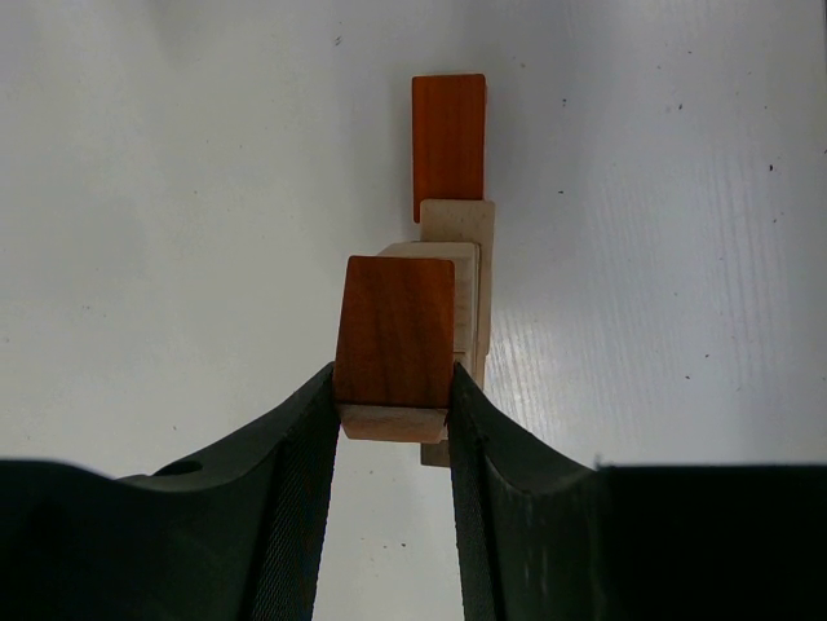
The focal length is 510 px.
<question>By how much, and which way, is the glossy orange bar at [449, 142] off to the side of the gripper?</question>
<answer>Right 0.020 m</answer>
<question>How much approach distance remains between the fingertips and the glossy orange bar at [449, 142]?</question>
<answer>0.106 m</answer>
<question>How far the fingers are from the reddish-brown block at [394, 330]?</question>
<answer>0.021 m</answer>
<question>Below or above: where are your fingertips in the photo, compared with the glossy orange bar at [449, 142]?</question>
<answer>Below</answer>
